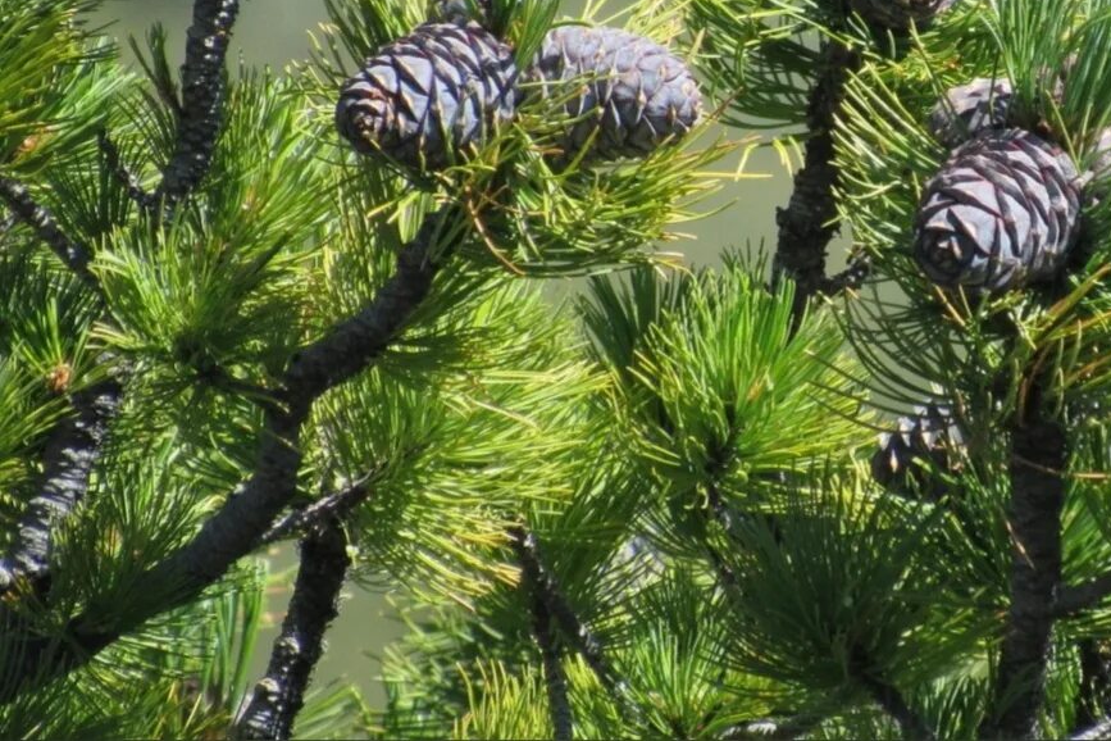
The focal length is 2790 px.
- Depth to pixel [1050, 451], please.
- 27.1 inches.
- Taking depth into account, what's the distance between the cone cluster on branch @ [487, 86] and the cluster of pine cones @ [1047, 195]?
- 5.6 inches.
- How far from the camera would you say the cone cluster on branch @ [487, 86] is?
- 27.1 inches.
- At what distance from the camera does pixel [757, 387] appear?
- 31.4 inches.
